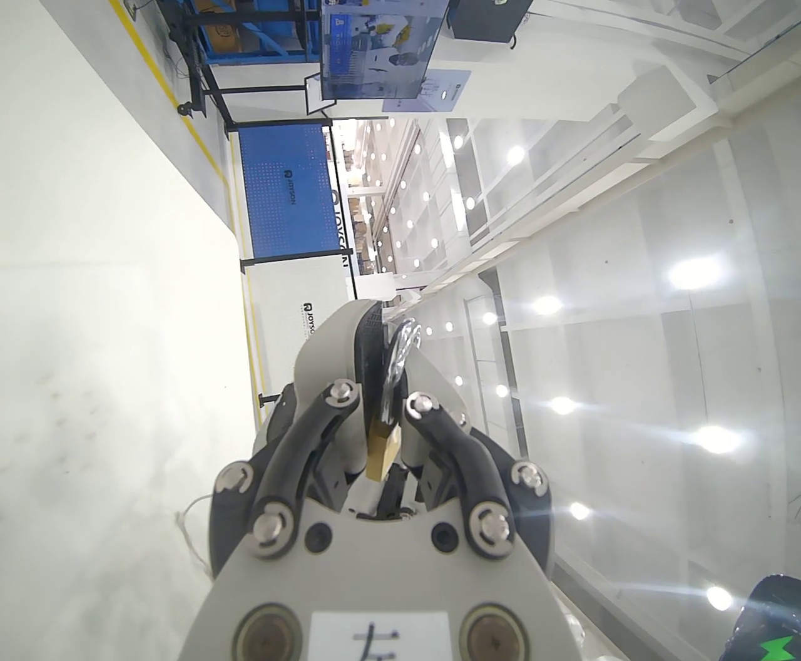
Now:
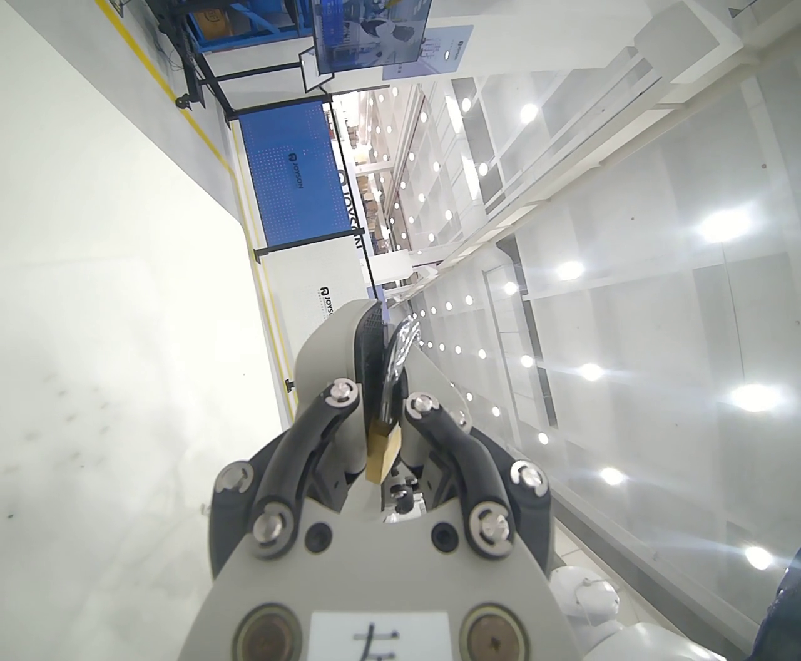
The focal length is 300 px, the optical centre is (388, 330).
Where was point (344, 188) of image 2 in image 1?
[336, 207]
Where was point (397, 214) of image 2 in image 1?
[385, 237]
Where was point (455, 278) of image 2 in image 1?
[437, 304]
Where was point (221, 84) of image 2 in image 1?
[225, 96]
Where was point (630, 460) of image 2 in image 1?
[597, 495]
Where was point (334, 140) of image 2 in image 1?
[330, 161]
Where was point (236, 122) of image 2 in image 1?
[236, 135]
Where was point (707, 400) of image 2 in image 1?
[672, 438]
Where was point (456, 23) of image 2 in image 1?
[455, 67]
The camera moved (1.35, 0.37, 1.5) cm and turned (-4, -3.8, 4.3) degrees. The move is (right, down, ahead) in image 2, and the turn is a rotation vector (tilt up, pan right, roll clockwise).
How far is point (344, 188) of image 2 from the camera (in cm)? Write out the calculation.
Match in image 1: (336, 207)
Lens distortion: small
Without the rotation = (336, 207) rotated by (4, 3.8, -4.3) degrees = (345, 187)
Disparity in x = 345 - 344 = 1 px, too small to triangulate
Depth ≈ 322.5 cm
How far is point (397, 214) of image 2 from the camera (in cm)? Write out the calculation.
Match in image 1: (385, 237)
Lens distortion: small
Without the rotation = (385, 237) rotated by (4, 3.8, -4.3) degrees = (397, 213)
Disparity in y = 213 - 214 = -1 px, too small to triangulate
Depth ≈ 676.4 cm
